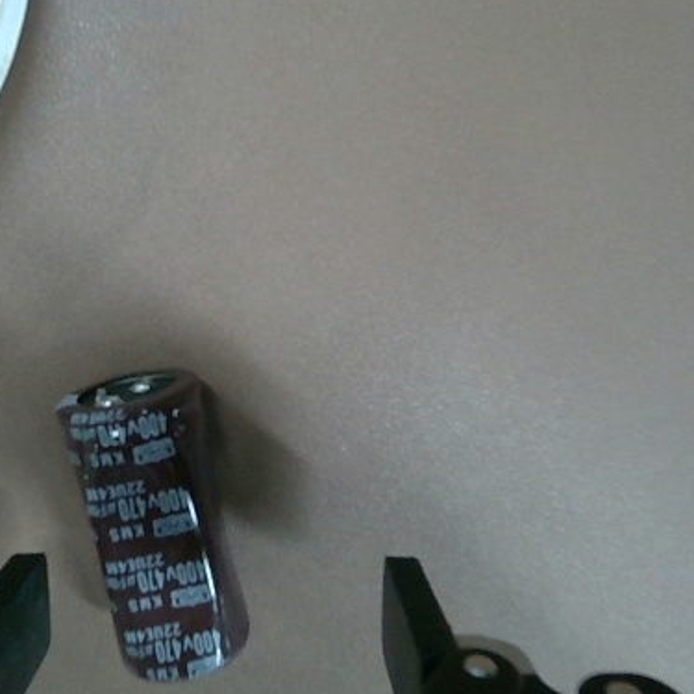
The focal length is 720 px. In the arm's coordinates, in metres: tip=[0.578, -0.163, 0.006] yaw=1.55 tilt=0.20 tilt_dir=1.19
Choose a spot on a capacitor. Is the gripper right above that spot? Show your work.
Capacitor: pixel (150, 524)
Going straight down, the gripper lands at: (214, 608)
Error right in the image ~ -0.014 m
Error up in the image ~ 0.027 m
Image right, in the arm's axes = (cos(yaw), sin(yaw)) = (cos(1.55), sin(1.55)) = (0.021, 1.000)
Image up, in the arm's axes = (-sin(yaw), cos(yaw)) = (-1.000, 0.021)
Move = error right * image right + error up * image up = -0.014 * (0.021, 1.000) + 0.027 * (-1.000, 0.021) = (-0.027, -0.013) m
Target = tip + move = (0.578, -0.163) + (-0.027, -0.013) = (0.551, -0.176) m
Distance to move = sqrt((-0.027)**2 + (-0.013)**2) = 0.030 m
Lined up (within 0.02 m)? 0.030 >= 0.02, so no
